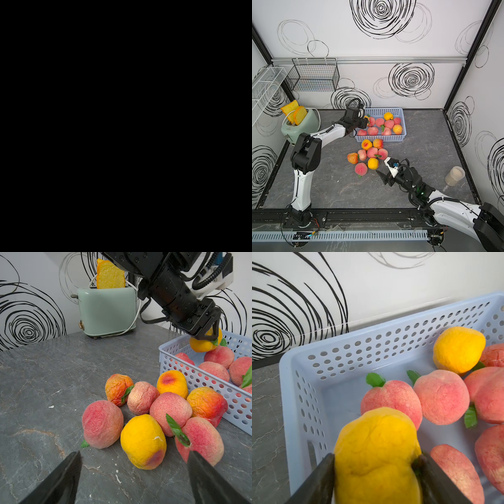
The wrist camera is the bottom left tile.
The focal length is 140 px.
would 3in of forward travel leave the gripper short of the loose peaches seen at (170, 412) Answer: yes
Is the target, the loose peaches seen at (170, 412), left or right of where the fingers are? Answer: right
